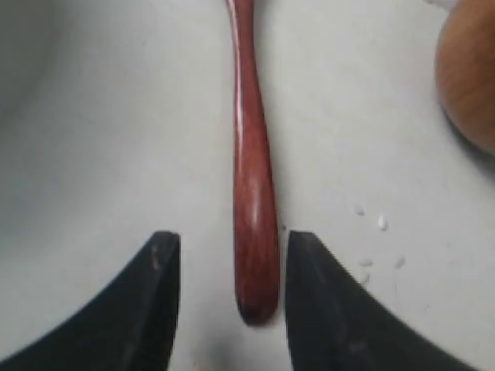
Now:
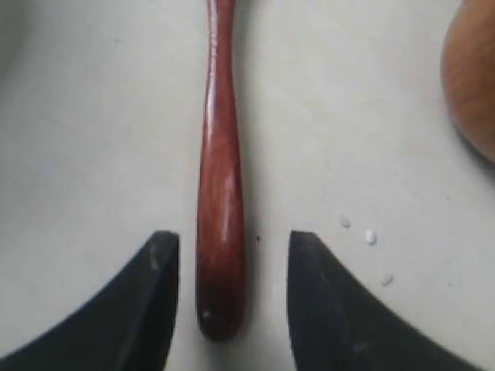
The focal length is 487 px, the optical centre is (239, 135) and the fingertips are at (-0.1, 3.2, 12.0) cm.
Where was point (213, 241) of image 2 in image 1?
[249, 231]
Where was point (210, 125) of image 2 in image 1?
[241, 120]
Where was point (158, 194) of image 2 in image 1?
[193, 189]
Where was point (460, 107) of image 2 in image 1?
[457, 102]
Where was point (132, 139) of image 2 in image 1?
[165, 137]
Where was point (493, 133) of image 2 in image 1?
[487, 124]
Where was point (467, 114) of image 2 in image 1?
[464, 107]
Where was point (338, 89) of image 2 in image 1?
[345, 88]
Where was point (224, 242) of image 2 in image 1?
[259, 232]
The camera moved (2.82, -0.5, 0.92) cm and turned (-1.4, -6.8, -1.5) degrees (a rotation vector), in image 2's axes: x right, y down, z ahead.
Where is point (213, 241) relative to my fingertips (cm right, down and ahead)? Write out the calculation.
Same point in image 1: (249, 231)
Lens distortion: small
With the camera's turn undone = (249, 231) rotated by (1.4, 6.8, 1.5) degrees = (305, 220)
Shift in x = 305 - 213 = 92 px
Pixels from centre = 305 - 239 = 66 px
Depth = (focal length × move right - pixels from centre × move ahead) / shift = (487 × 2.82 - 66 × 0.92) / 92 = (1373.34 - 60.72) / 92 = 1312.62 / 92 = 14.3 cm
Right of the camera = (x - centre x) × depth / focal length = (213 - 239) × 14.3 / 487 = -0.8 cm
Down from the camera = (y - centre y) × depth / focal length = (241 - 135) × 14.3 / 487 = 3.1 cm
From the fingertips = (right, down, depth) - fingertips = (-0.8, 3.1, 14.3) - (-0.1, 3.2, 12.0) = (-0.7, -0.1, 2.3) cm
Would closing now pinch that exact spot? no
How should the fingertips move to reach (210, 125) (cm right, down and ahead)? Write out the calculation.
Same point in image 1: (241, 120)
Lens distortion: small
With the camera's turn undone = (241, 120) rotated by (1.4, 6.8, 1.5) degrees = (300, 109)
Shift in x = 300 - 210 = 90 px
Pixels from centre = 300 - 239 = 61 px
Depth = (focal length × move right - pixels from centre × move ahead) / shift = (487 × 2.82 - 61 × 0.92) / 90 = (1373.34 - 56.12) / 90 = 1317.22 / 90 = 14.6 cm
Right of the camera = (x - centre x) × depth / focal length = (210 - 239) × 14.6 / 487 = -0.9 cm
Down from the camera = (y - centre y) × depth / focal length = (125 - 135) × 14.6 / 487 = -0.3 cm
From the fingertips = (right, down, depth) - fingertips = (-0.9, -0.3, 14.6) - (-0.1, 3.2, 12.0) = (-0.8, -3.5, 2.6) cm
Would closing now pinch that exact spot? no
